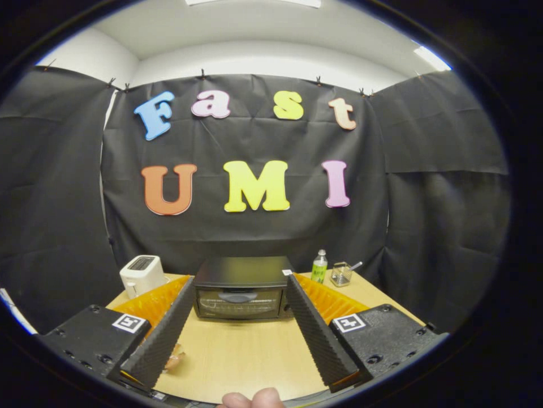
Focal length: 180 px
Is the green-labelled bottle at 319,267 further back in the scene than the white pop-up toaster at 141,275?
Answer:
Yes.
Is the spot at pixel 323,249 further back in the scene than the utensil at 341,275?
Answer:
Yes.
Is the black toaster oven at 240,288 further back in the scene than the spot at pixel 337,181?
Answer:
No.
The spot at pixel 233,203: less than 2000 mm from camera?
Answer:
Yes.
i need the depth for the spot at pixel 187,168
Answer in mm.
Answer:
It's roughly 870 mm from the lens.
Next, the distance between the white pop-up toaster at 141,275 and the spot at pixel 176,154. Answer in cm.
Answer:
I'd say 71.1 cm.
